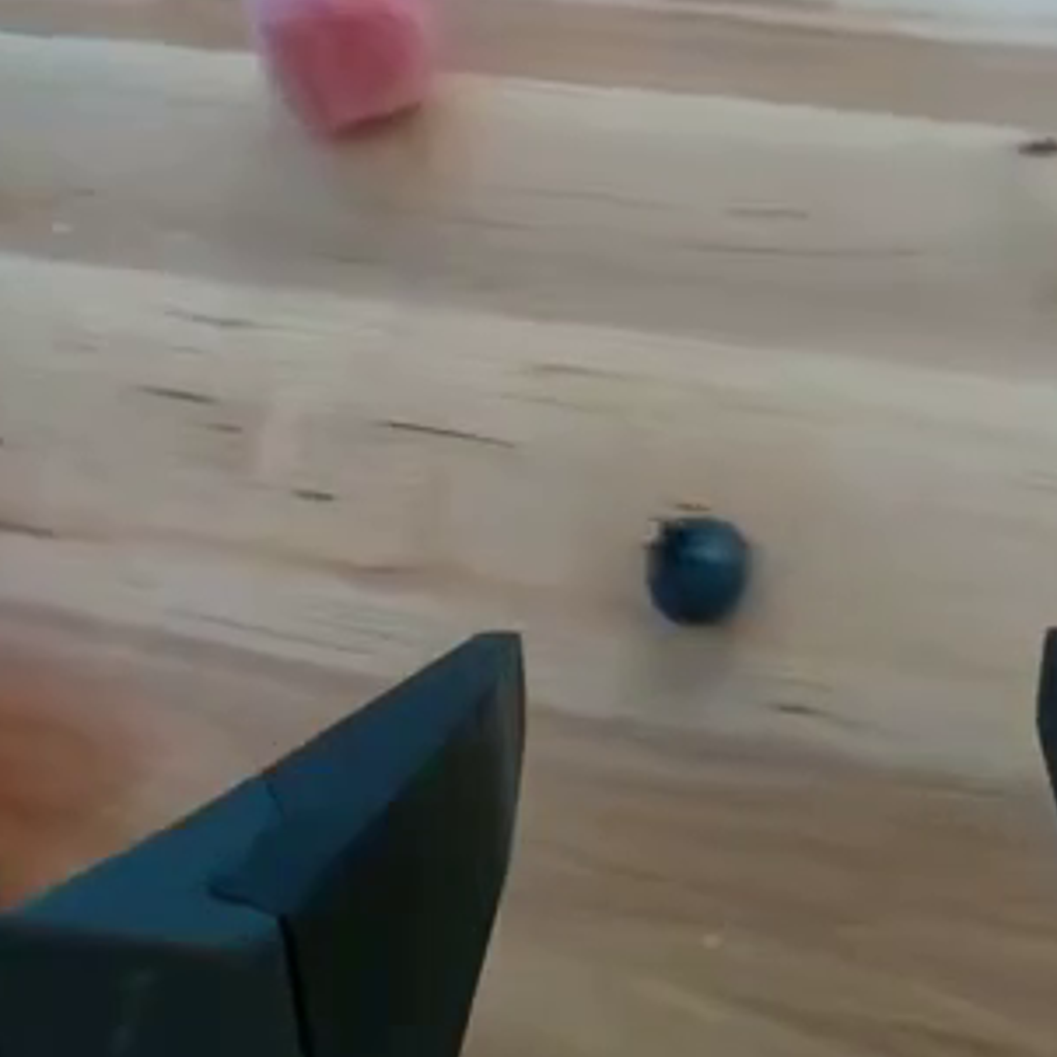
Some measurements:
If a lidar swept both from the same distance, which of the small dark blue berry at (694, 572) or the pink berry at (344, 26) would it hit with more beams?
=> the pink berry
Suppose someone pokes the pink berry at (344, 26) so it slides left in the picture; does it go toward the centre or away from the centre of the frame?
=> away from the centre
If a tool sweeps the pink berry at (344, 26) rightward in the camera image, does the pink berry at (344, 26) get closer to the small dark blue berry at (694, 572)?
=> yes
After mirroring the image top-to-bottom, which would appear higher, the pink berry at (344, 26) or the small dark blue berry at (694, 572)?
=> the small dark blue berry
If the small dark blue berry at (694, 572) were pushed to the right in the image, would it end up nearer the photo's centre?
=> no
